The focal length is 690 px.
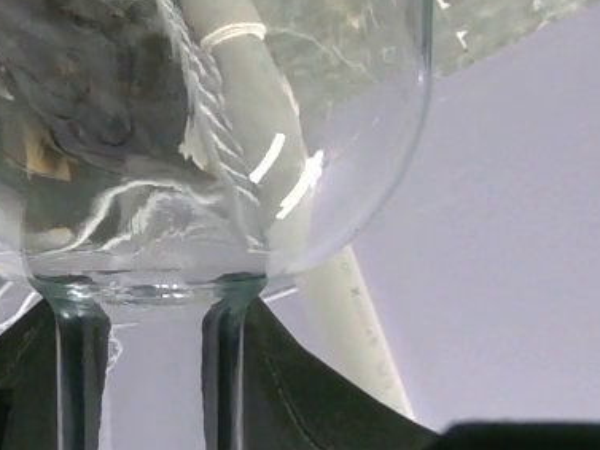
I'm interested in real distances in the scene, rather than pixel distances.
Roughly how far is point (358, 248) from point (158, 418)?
0.593 meters

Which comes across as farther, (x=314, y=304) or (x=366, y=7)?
(x=314, y=304)

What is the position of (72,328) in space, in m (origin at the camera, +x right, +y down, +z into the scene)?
(-0.035, 0.016, 0.103)

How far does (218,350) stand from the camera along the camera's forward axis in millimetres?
107

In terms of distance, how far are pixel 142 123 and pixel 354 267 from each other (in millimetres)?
589

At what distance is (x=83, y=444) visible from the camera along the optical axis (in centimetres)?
10.7

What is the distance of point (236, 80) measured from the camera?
8.7cm

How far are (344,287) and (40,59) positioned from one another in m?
0.592

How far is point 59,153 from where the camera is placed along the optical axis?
0.283ft

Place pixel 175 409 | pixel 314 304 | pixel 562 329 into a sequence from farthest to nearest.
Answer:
pixel 314 304 > pixel 562 329 > pixel 175 409

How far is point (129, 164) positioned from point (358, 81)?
0.108 feet

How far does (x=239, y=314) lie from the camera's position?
111mm

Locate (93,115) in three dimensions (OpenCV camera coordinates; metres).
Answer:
(-0.027, -0.014, 0.085)

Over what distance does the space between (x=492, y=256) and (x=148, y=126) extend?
601 mm

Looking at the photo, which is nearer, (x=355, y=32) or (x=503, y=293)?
(x=355, y=32)

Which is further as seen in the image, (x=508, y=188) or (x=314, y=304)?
(x=314, y=304)

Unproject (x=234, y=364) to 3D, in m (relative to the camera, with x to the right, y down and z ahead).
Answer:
(-0.009, 0.019, 0.094)

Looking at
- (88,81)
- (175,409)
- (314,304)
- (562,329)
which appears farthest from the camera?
(314,304)

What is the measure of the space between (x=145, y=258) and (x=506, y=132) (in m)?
0.599

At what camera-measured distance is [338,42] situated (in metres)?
0.092

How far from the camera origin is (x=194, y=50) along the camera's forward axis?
0.084 metres

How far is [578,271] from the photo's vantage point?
0.634 m

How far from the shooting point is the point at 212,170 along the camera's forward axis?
0.294 ft
